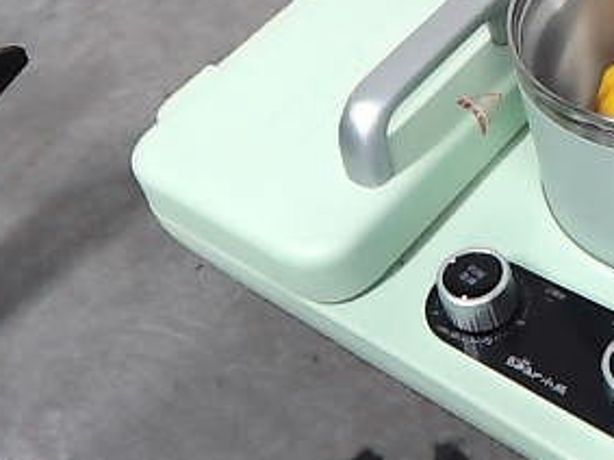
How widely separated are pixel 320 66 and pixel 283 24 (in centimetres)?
5.1

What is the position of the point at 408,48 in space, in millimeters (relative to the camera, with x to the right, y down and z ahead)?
(47, -84, 451)

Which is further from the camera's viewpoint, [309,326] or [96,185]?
[96,185]

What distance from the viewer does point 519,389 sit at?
0.392 m

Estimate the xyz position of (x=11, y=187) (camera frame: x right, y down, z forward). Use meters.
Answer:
(-0.200, -0.029, 0.694)

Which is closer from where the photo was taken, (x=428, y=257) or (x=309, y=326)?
(x=428, y=257)

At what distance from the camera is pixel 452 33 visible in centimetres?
45.0

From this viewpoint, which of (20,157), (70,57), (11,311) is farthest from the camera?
(70,57)

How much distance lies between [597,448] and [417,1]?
272 mm

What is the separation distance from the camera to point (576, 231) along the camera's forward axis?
423 millimetres

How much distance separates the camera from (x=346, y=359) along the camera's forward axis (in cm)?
50.3

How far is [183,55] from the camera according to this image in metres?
0.736

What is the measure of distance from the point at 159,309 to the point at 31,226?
136 mm

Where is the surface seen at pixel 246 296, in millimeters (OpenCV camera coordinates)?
(-34, 37, 555)

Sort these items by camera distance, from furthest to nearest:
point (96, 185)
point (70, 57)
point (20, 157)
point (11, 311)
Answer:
point (70, 57), point (20, 157), point (96, 185), point (11, 311)

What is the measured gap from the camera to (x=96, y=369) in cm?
55.6

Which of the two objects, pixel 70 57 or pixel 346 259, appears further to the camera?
pixel 70 57

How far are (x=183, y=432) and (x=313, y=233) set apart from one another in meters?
0.136

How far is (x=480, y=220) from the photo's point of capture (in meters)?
0.461

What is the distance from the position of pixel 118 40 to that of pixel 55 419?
34.4 centimetres

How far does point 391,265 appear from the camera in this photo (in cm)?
45.8

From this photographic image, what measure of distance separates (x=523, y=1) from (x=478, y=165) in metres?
0.090

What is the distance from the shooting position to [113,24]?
0.795 meters
